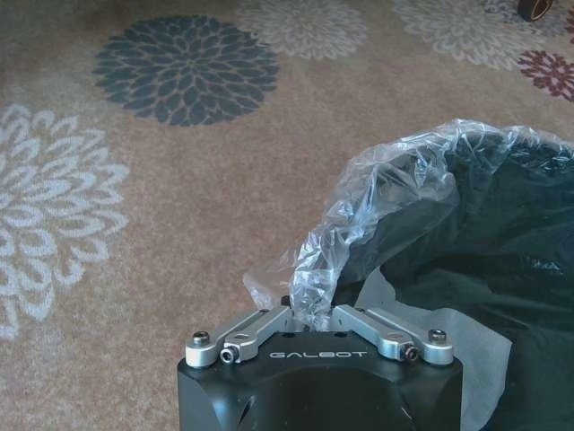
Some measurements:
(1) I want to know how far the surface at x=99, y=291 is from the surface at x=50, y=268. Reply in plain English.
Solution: As the crow flies, the surface at x=99, y=291 to the surface at x=50, y=268 is 7.7 cm.
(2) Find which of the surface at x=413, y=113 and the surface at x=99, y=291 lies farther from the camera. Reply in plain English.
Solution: Of the surface at x=413, y=113 and the surface at x=99, y=291, the one sitting further away is the surface at x=413, y=113.
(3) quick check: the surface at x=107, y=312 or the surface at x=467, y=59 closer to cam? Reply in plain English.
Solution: Between the surface at x=107, y=312 and the surface at x=467, y=59, the lens is nearest to the surface at x=107, y=312.
